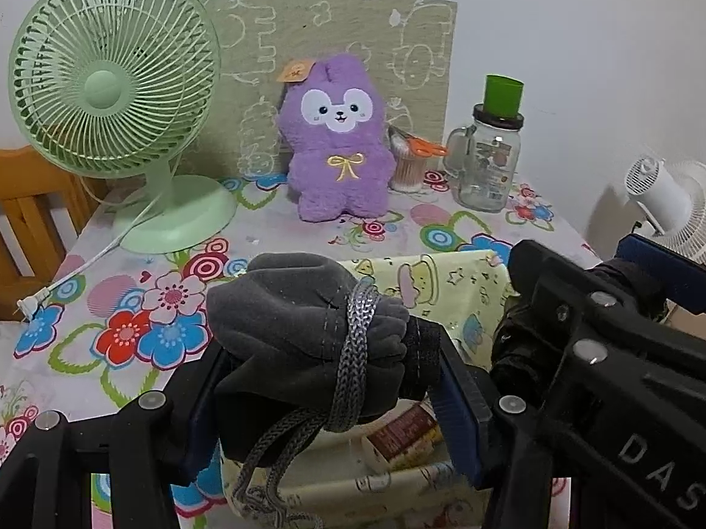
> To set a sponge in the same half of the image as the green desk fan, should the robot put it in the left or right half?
left
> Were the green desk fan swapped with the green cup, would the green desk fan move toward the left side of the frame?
no
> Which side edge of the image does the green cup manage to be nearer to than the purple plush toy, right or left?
right
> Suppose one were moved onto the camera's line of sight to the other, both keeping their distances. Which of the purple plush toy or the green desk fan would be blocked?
the purple plush toy
